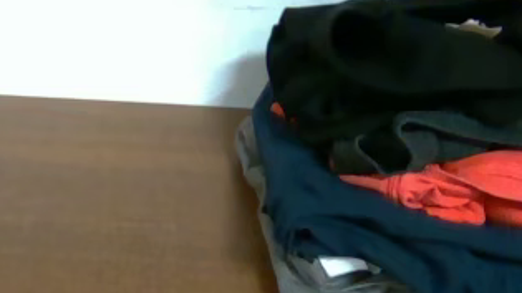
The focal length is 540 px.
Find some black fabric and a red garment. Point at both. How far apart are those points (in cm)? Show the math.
Black fabric: pixel (372, 58), depth ≈ 37.4 cm
Red garment: pixel (497, 187), depth ≈ 34.6 cm
Gap across the image ≈ 11.6 cm
Depth gap = 37.4 − 34.6 = 2.8 cm
Distance = √(gap across the image² + depth gap²) = √(11.6² + 2.8²) = 11.9 cm
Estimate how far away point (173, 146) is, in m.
0.533
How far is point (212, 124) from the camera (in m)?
0.579
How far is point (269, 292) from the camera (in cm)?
36.2
